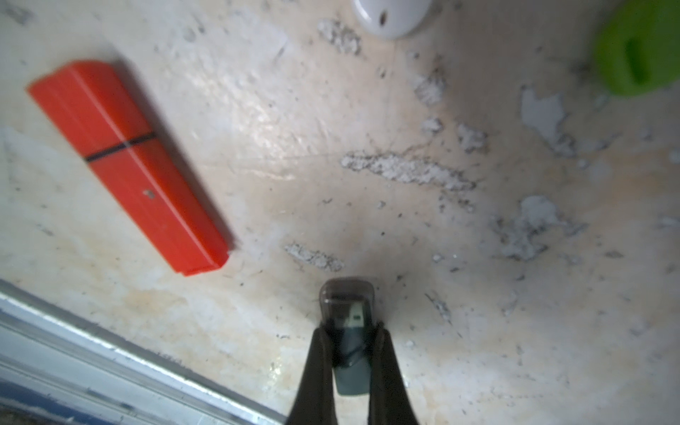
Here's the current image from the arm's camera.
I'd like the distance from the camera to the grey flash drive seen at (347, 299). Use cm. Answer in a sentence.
The depth of the grey flash drive seen at (347, 299) is 8.1 cm.
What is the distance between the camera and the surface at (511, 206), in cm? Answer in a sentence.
The surface at (511, 206) is at a depth of 6.9 cm.
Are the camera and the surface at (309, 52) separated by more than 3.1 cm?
yes
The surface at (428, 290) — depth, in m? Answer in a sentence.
The estimated depth of the surface at (428, 290) from the camera is 0.084 m.
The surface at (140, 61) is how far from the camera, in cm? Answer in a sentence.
The distance between the lens and the surface at (140, 61) is 5.4 cm.
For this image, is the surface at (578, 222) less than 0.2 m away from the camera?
yes
